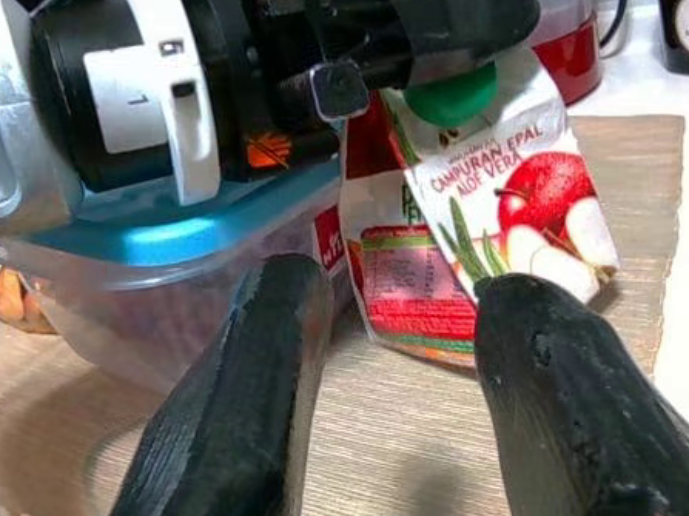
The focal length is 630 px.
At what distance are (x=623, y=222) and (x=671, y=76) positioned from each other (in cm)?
27.7

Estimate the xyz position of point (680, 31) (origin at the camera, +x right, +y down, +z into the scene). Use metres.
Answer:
(0.261, -0.176, 0.471)

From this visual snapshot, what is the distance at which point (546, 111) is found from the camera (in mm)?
202

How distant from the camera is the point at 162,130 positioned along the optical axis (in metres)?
0.145

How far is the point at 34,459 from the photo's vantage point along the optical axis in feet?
0.802

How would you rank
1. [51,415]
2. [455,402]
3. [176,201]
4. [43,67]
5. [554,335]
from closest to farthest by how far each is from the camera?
[554,335] < [43,67] < [176,201] < [455,402] < [51,415]

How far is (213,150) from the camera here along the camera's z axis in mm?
147

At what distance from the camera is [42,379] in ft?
0.902

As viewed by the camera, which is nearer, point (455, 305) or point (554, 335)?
point (554, 335)

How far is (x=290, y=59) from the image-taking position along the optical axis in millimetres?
149

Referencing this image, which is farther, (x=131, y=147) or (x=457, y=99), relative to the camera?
(x=457, y=99)

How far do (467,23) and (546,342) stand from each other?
122mm

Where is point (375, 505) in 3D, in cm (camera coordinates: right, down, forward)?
(0.9, 6.9, 17.4)

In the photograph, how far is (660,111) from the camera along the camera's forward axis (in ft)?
1.409

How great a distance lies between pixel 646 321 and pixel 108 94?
19.4cm

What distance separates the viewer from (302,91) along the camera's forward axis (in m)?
0.144

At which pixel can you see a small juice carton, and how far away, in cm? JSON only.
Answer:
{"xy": [475, 224], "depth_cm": 19.9}
